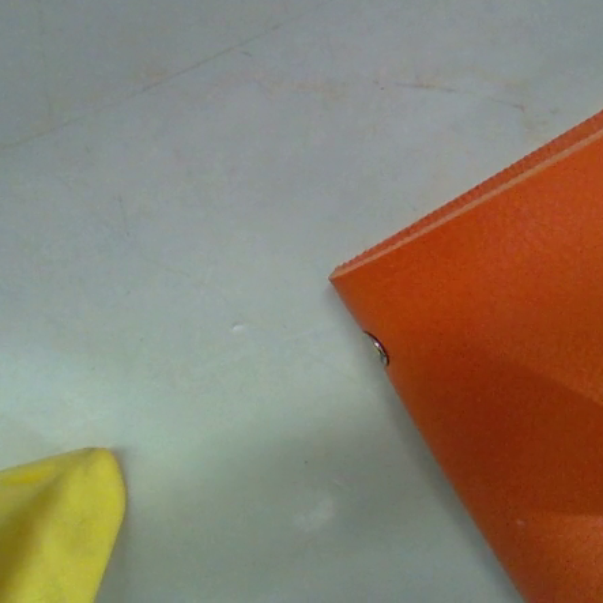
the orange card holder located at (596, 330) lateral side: Right
